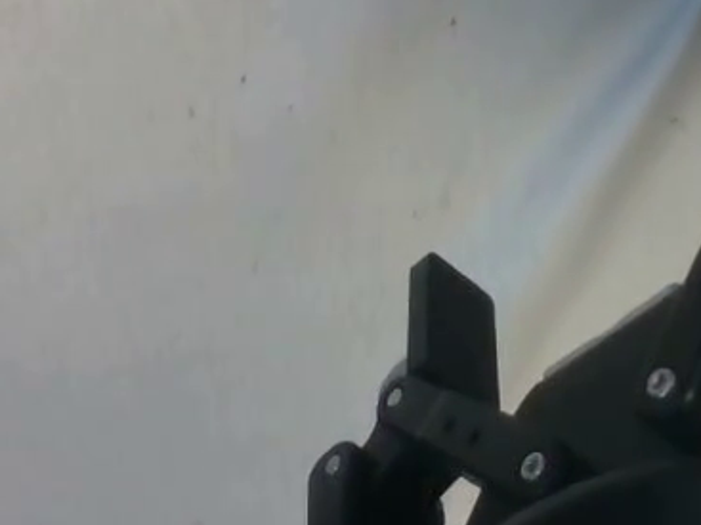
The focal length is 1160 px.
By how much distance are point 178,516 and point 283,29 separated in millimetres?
287

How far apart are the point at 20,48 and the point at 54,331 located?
14.6cm

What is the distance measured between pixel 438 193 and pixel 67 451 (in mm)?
247

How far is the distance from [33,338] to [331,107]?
0.196m

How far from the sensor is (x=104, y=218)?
579 mm

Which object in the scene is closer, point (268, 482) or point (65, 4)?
point (65, 4)

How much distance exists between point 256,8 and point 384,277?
0.488 ft

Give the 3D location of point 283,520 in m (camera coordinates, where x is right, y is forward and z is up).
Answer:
(-0.038, 0.667, -0.148)

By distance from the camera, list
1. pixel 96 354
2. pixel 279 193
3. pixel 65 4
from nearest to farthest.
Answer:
pixel 65 4, pixel 279 193, pixel 96 354

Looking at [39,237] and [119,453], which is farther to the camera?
[119,453]

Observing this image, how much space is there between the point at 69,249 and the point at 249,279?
8.7 cm

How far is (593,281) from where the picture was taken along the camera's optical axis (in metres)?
0.600

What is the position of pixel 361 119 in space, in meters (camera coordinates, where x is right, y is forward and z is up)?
(0.006, 0.557, 0.068)

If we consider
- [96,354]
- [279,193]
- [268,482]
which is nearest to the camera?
[279,193]

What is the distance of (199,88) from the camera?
21.62 inches

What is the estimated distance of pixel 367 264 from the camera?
593mm

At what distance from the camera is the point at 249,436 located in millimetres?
639

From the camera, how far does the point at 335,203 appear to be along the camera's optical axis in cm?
57.6

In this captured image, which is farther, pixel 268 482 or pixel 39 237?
pixel 268 482

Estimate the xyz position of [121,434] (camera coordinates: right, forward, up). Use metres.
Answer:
(-0.123, 0.636, -0.093)

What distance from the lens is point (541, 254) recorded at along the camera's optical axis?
591 millimetres

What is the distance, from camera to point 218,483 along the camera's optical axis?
654 mm

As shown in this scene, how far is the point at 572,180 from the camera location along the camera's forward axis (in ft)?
1.879
